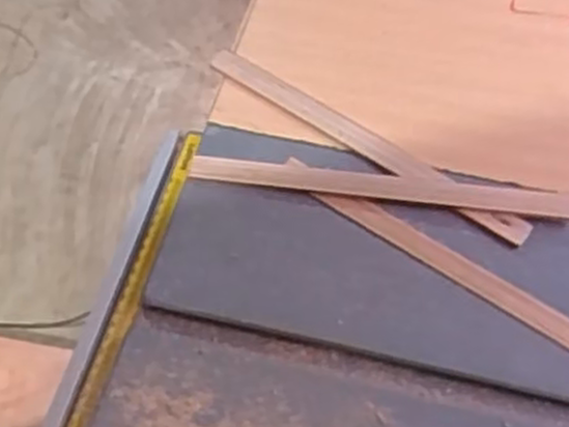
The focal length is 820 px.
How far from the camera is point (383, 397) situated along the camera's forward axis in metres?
0.523

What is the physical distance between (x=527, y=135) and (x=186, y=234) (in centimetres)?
26.7

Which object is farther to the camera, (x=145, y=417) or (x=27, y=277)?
(x=27, y=277)

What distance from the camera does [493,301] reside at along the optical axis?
1.826 ft

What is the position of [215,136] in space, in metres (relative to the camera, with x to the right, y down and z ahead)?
(-0.053, -0.059, 0.629)

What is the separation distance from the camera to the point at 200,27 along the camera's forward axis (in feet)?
6.016

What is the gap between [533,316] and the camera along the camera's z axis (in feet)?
1.805

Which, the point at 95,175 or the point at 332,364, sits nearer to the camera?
the point at 332,364

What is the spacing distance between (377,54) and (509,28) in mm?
114

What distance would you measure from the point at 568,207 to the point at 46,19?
1491 mm

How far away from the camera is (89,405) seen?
0.538 m

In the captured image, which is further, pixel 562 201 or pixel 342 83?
pixel 342 83

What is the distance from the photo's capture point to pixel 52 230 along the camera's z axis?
1.551 m

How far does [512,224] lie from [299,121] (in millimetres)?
177

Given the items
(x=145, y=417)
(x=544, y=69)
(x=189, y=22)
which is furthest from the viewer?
(x=189, y=22)

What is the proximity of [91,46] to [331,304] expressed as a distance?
138.1 cm

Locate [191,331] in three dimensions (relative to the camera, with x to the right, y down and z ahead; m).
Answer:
(-0.062, 0.078, 0.556)

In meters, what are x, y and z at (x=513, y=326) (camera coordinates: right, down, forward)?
(0.153, 0.076, 0.548)

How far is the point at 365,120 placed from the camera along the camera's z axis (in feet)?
2.073

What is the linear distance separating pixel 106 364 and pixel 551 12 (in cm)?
45.6

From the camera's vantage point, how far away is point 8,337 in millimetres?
1367

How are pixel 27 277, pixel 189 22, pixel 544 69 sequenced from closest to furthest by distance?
pixel 544 69
pixel 27 277
pixel 189 22

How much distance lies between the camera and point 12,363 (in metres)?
1.333
